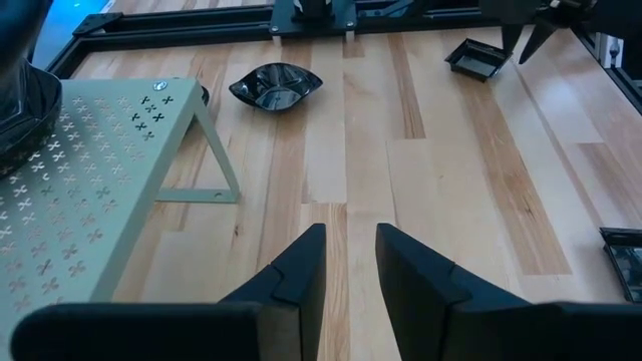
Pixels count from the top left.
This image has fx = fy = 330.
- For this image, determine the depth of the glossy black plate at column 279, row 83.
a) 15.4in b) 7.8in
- a)
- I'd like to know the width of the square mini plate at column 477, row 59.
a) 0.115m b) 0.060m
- b)
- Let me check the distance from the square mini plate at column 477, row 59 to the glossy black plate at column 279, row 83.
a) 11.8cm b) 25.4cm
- b)
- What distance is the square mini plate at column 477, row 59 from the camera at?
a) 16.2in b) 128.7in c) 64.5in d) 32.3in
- a)
